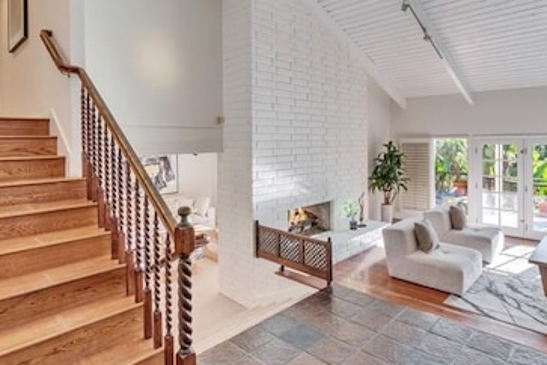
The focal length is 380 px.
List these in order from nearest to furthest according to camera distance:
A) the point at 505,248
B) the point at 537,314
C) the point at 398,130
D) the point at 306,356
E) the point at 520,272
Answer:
the point at 306,356
the point at 537,314
the point at 520,272
the point at 505,248
the point at 398,130

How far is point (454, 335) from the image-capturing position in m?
2.97

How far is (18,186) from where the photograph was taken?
2.60 metres

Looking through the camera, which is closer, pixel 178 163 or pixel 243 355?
pixel 243 355

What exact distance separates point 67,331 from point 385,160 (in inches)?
220

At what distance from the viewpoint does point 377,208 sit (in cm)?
722

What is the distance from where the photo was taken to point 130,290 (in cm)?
240

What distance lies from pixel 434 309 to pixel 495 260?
2.02 metres

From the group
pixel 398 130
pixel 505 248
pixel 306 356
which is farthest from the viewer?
pixel 398 130

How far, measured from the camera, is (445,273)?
3936 millimetres

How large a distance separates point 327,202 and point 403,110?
9.47 ft

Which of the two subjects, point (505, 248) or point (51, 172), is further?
point (505, 248)

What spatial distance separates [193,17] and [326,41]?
185 cm

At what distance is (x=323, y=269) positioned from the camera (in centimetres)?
390

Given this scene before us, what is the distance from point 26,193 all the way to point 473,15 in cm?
476

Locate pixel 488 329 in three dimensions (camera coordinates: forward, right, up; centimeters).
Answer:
(316, 181, -120)

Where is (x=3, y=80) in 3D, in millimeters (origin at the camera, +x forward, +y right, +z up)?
(4682, -3221, 1258)

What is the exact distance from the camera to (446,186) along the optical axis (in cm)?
691

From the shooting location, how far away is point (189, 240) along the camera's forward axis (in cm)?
190

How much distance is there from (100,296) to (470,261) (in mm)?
3653

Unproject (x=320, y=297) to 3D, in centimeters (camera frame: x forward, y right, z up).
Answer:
(365, 46, -105)

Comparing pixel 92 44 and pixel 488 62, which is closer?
pixel 92 44

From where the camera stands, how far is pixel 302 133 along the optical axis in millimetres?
4889
